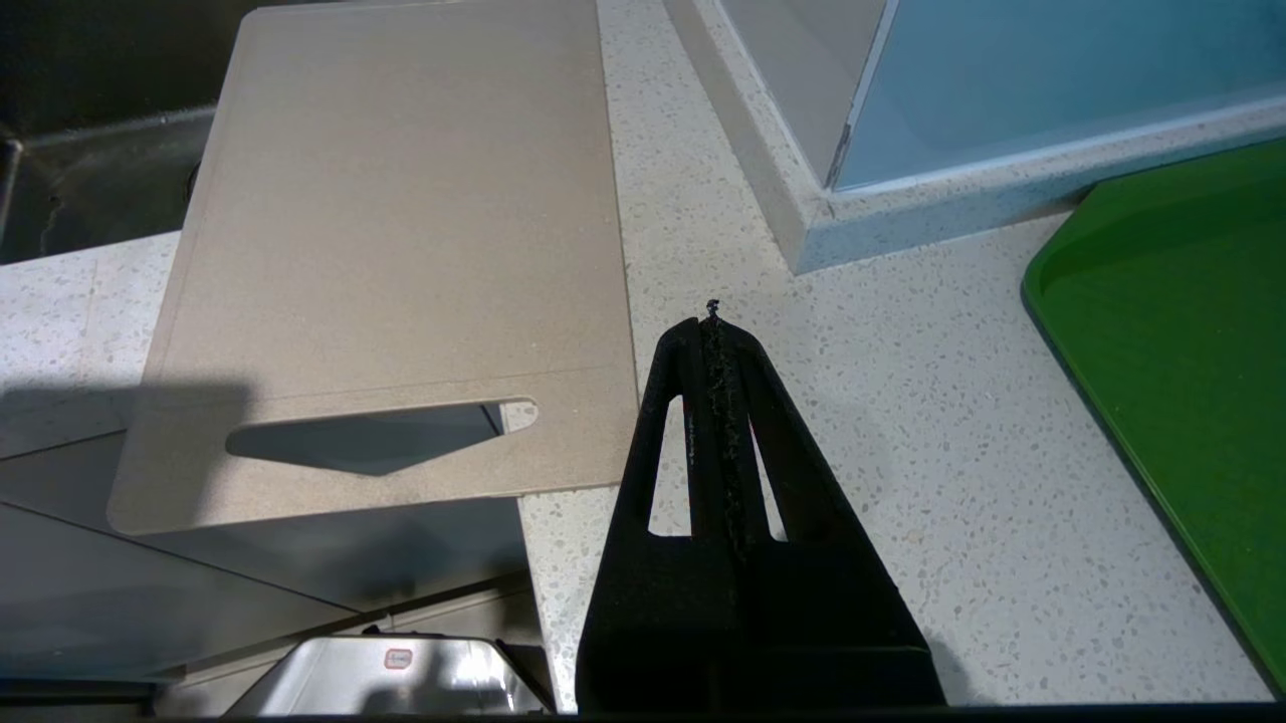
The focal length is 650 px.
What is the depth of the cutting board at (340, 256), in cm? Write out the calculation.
Real size ≈ 26.0 cm
Edge pixels: (172, 274), (618, 228)
Apparent size = √((618 − 172)² + (274 − 228)²) = 448 px
Depth = focal length × real size ÷ apparent size = 650 × 26.0 ÷ 448 = 37.7 cm
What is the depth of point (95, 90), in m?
0.667
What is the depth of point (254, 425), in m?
0.317
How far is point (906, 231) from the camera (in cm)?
35.8
